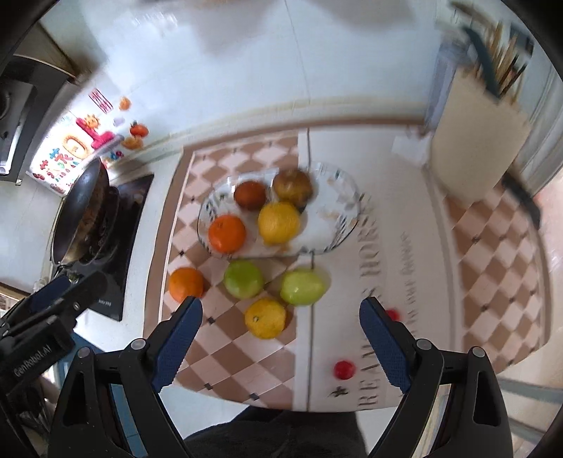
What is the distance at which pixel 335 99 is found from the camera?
386 mm

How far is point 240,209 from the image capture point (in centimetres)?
38.5

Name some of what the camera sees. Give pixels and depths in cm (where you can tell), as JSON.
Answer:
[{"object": "small yellow citrus", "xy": [265, 318], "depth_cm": 26.4}, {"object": "oval patterned plate", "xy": [341, 225], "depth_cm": 32.2}, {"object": "phone", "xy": [529, 204]}, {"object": "cream utensil holder", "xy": [478, 140]}]

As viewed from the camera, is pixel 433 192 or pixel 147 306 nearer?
pixel 433 192

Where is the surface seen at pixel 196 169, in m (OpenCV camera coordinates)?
(-0.197, -0.163, 0.468)

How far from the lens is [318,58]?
0.968 ft

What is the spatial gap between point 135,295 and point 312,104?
22.30 inches

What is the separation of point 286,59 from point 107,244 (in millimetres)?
578

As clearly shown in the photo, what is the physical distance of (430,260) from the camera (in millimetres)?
280

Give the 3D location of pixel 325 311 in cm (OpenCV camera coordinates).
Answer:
(6.6, 10.5, 29.8)

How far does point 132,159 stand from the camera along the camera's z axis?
52.9 cm

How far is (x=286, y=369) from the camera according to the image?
27.9 cm

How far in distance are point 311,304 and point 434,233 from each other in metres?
0.234

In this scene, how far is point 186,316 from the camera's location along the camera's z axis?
9.3cm

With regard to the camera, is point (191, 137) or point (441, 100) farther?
point (191, 137)

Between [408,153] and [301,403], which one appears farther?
[408,153]

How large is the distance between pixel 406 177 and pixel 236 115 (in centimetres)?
38.7

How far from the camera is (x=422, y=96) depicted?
12.79 inches
